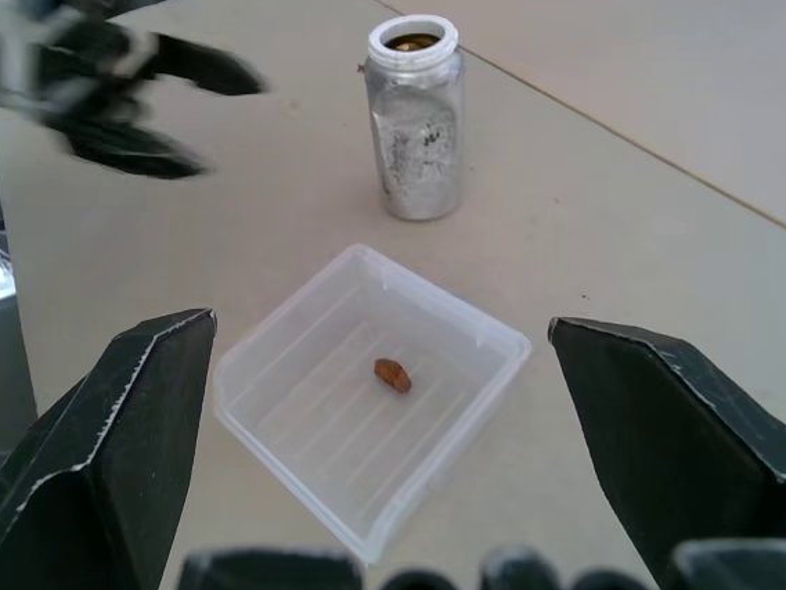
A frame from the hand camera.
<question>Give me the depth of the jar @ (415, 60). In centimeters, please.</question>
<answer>About 27.3 centimeters.</answer>
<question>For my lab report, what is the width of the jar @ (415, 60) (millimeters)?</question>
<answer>About 50 millimeters.</answer>
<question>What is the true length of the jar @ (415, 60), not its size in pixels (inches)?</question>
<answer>About 4.5 inches.</answer>
